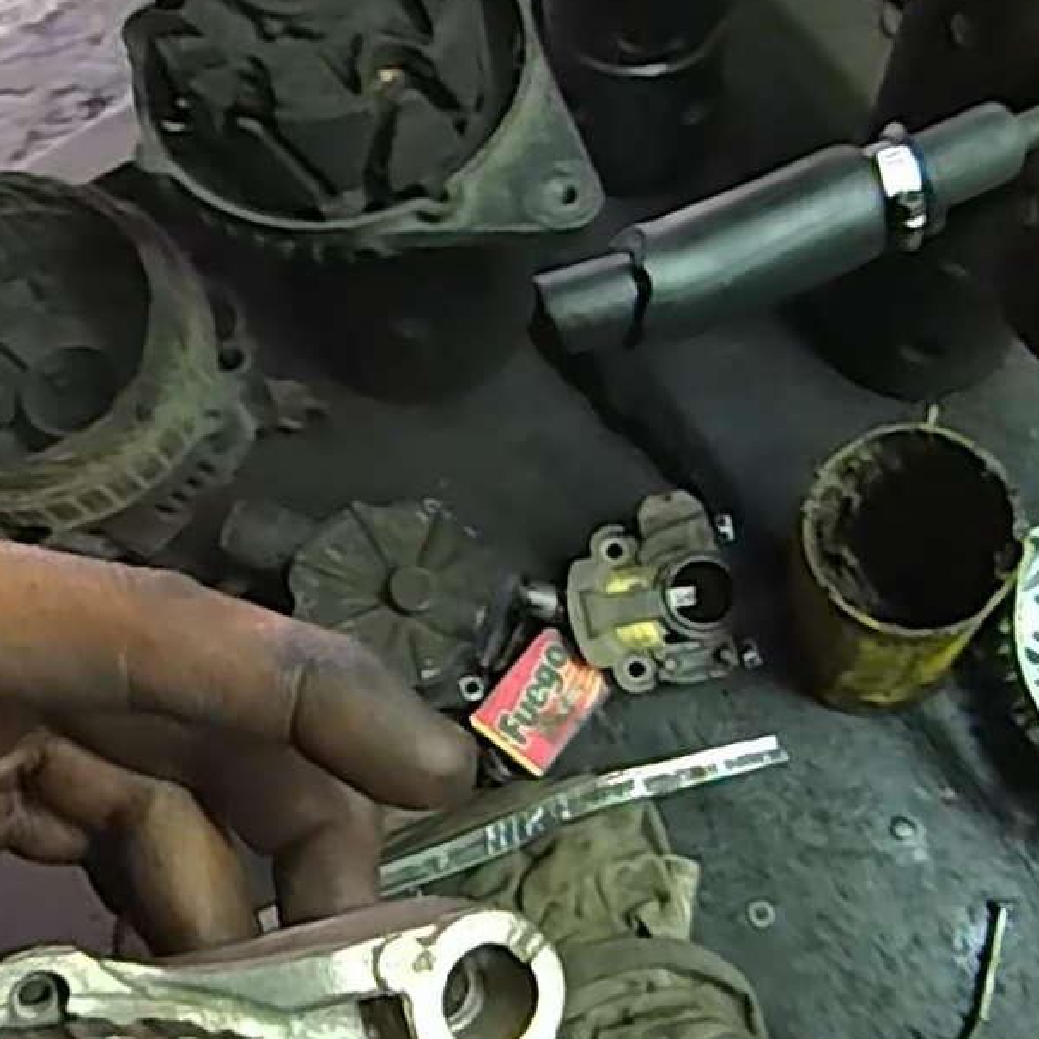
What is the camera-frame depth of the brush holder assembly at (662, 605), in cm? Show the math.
Edge pixels: (645, 497), (691, 685)
Physical size parallel to the image plane ≈ 7.8 cm
Size in the image = √((691 − 645)² + (685 − 497)²) = 194 px
Focal length ≈ 1250 px
Distance from the camera = focal length × physical size ÷ size in the image = 1250 × 7.8 ÷ 194 = 50.3 cm
